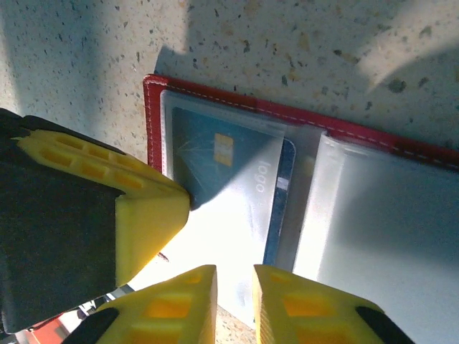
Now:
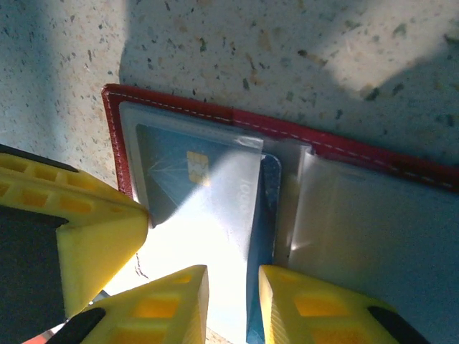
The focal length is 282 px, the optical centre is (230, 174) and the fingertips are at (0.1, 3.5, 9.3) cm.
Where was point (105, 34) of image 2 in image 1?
[155, 38]
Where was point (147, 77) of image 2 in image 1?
[191, 75]
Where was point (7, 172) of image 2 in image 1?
[68, 148]
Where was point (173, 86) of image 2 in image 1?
[216, 83]
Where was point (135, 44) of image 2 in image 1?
[182, 46]
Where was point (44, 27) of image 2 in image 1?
[97, 33]
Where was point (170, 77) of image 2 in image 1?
[213, 75]
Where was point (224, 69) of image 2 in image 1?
[265, 67]
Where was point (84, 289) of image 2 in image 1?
[134, 259]
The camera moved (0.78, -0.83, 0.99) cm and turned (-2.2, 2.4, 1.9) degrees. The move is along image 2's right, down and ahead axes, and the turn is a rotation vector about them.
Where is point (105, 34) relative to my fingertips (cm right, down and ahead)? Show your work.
Same point in image 1: (155, 38)
Lens distortion: small
With the camera's turn undone = (155, 38) rotated by (2.2, -2.4, -1.9) degrees = (136, 25)
Shift in x = 136 - 105 = 31 px
Pixels from centre = 136 - 230 = -94 px
Depth = (focal length × move right - pixels from centre × move ahead) / shift = (282 × 0.78 - (-94) × 0.99) / 31 = (219.96 - (-93.06)) / 31 = 313.02 / 31 = 10.1 cm
Right of the camera = (x - centre x) × depth / focal length = (105 - 230) × 10.1 / 282 = -4.5 cm
Down from the camera = (y - centre y) × depth / focal length = (34 - 174) × 10.1 / 282 = -5.0 cm
From the fingertips = (right, down, depth) - fingertips = (-4.5, -5.0, 10.1) - (0.1, 3.5, 9.3) = (-4.6, -8.5, 0.8) cm
If I closed now, would that point be between the fingertips? no
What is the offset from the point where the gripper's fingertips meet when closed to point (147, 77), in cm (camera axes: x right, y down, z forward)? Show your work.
Same point in image 1: (191, 75)
Lens distortion: small
With the camera's turn undone = (191, 75) rotated by (2.2, -2.4, -1.9) degrees = (175, 64)
Shift in x = 175 - 147 = 28 px
Pixels from centre = 175 - 230 = -55 px
Depth = (focal length × move right - pixels from centre × move ahead) / shift = (282 × 0.78 - (-55) × 0.99) / 28 = (219.96 - (-54.45)) / 28 = 274.41 / 28 = 9.8 cm
Right of the camera = (x - centre x) × depth / focal length = (147 - 230) × 9.8 / 282 = -2.9 cm
Down from the camera = (y - centre y) × depth / focal length = (77 - 174) × 9.8 / 282 = -3.4 cm
From the fingertips = (right, down, depth) - fingertips = (-2.9, -3.4, 9.8) - (0.1, 3.5, 9.3) = (-3.0, -6.9, 0.5) cm
If I closed now, would that point be between the fingertips? no
